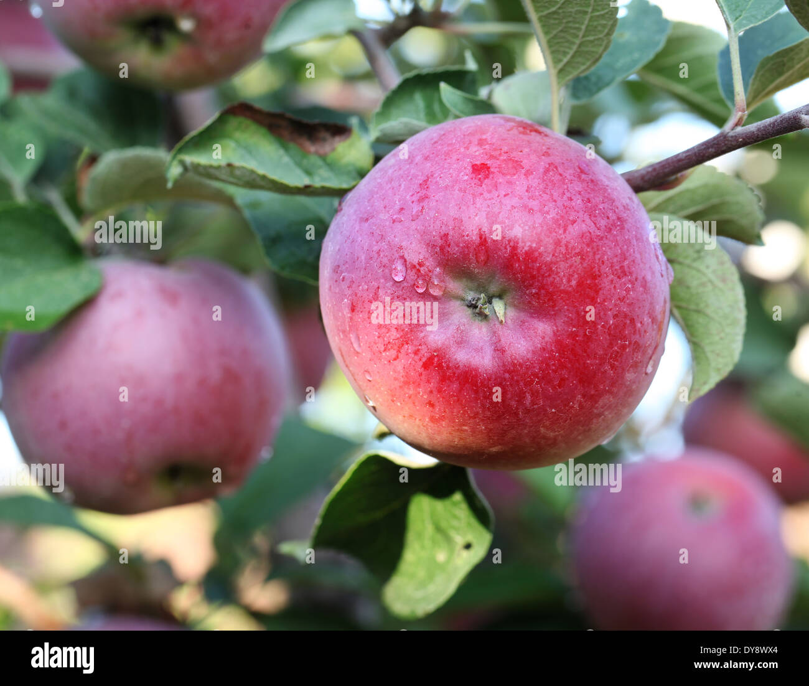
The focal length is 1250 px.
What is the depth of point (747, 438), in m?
0.612
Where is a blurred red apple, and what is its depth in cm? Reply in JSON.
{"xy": [682, 547], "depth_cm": 47.5}
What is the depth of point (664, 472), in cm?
51.3
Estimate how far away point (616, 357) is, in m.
0.246
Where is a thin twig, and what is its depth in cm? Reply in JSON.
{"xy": [379, 58], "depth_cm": 35.0}
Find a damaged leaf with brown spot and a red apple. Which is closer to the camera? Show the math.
Damaged leaf with brown spot: pixel (272, 153), depth ≈ 28.0 cm
Red apple: pixel (485, 272), depth ≈ 24.7 cm
Depths: 24.7 < 28.0
Answer: red apple
